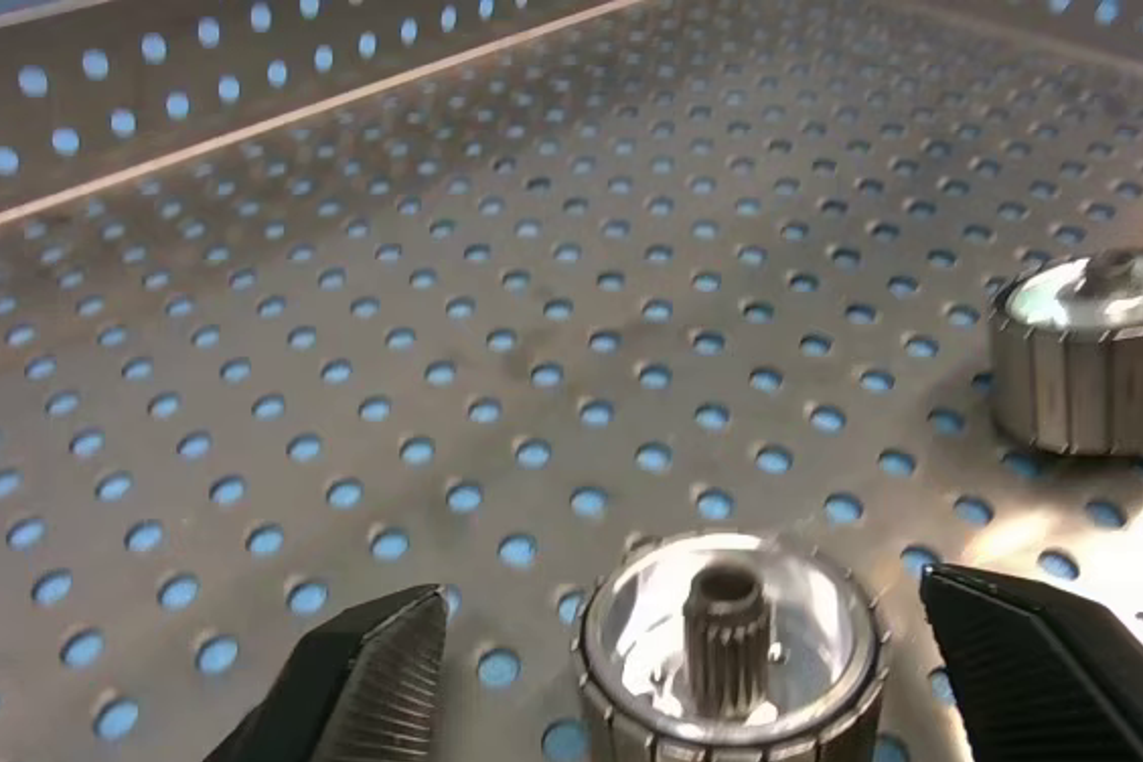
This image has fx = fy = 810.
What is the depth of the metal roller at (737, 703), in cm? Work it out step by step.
Actual size ≈ 3.3 cm
Edge pixels: (584, 703), (878, 703)
Size in pixels = 878 − 584 = 294 px
Distance from the camera = focal length × actual size / size in pixels = 810 × 3.3 / 294 = 9.1 cm
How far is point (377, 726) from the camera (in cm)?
8.4
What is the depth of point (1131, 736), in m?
0.07
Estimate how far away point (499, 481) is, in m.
0.14
